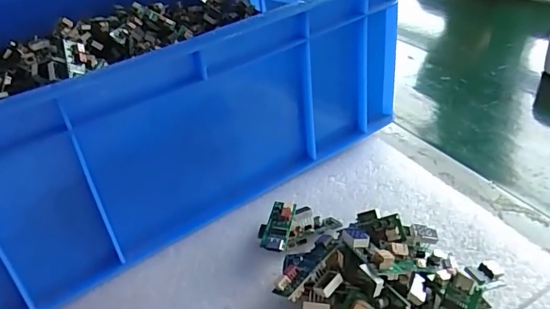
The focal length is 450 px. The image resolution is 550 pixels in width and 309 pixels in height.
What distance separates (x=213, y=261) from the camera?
0.272 metres

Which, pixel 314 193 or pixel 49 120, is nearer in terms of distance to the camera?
pixel 49 120

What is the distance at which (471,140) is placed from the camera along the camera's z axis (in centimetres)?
40.7

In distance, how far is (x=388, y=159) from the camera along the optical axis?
32.9cm

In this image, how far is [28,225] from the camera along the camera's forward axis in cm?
23.4

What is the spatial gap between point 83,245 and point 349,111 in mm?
215

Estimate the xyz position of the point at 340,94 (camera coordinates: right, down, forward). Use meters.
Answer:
(0.052, -0.049, 0.359)

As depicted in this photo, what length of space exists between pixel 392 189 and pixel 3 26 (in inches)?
13.51

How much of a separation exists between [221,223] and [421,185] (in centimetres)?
13.4

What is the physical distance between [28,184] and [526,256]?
0.259 meters

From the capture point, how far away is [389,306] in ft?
0.709

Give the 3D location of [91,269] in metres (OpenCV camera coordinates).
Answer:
(-0.107, 0.066, 0.267)

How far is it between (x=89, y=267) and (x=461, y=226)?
0.217 meters

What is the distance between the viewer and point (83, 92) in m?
0.204

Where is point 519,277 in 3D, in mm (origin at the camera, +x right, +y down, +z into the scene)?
(123, 61, 240)

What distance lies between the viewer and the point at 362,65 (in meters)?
0.337

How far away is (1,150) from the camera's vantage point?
0.661 feet

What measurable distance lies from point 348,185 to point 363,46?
0.333 feet

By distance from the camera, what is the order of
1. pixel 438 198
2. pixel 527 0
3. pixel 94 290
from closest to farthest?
pixel 94 290 → pixel 438 198 → pixel 527 0

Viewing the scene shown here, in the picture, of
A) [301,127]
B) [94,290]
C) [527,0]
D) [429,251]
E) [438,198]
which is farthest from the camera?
[527,0]

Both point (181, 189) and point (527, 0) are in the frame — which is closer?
point (181, 189)

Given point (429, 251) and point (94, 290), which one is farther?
point (94, 290)

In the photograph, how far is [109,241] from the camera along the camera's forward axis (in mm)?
267
